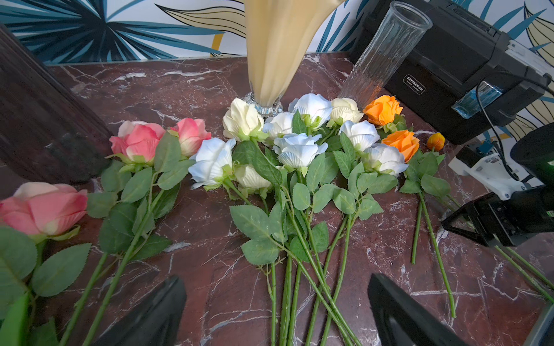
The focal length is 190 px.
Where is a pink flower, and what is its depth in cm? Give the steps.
Location: (191, 127)
Edge pixels: (179, 141), (204, 128)
Apparent size = sqrt((204 - 179)^2 + (141 - 128)^2) = 28 px
True size ≈ 4.5 cm
Distance from the camera = focal length * true size / apparent size = 190 * 4.5 / 28 = 30.5 cm
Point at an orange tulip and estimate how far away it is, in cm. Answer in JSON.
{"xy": [401, 139], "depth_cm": 38.4}
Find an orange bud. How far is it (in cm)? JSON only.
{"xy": [435, 142], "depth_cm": 48.3}
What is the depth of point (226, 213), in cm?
29.9
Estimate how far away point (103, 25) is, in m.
0.357
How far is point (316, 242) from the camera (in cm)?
30.1
